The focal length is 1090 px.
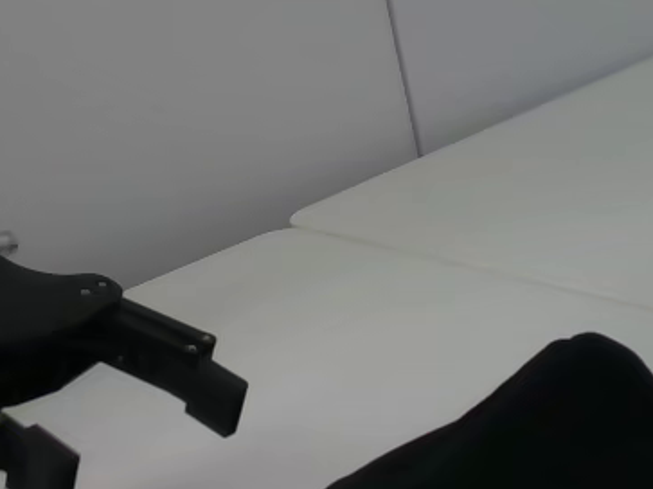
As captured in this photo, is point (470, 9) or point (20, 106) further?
point (470, 9)

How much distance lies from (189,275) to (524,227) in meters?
0.254

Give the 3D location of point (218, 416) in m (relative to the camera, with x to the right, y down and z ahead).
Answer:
(-0.040, 0.064, 0.404)

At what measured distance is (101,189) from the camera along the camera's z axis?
2.875 feet

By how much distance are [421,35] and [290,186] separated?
0.190 metres

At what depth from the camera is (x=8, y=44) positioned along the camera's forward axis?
81.9 cm

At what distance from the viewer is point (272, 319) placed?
0.702 meters

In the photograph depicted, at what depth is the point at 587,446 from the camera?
0.461 meters

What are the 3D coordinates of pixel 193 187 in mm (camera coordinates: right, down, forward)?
(-113, -48, 918)

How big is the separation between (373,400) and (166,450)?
0.110 m

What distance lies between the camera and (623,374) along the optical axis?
18.97 inches

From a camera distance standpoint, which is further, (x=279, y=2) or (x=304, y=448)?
(x=279, y=2)

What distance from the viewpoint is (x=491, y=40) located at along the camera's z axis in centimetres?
104.7

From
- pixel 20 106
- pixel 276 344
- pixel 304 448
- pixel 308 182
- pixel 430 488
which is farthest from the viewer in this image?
pixel 308 182

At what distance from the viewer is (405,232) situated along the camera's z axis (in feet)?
2.641

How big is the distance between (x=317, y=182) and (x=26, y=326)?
2.013 feet

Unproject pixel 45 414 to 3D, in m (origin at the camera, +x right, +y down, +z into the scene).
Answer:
(-0.165, 0.100, 0.637)

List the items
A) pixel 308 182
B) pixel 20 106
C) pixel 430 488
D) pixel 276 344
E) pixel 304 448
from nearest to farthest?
1. pixel 430 488
2. pixel 304 448
3. pixel 276 344
4. pixel 20 106
5. pixel 308 182

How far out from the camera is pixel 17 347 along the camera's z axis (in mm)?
374

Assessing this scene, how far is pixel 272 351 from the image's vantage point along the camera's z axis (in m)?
0.649

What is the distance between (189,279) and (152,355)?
16.30 inches

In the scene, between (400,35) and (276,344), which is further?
(400,35)

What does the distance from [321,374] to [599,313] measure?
0.154m
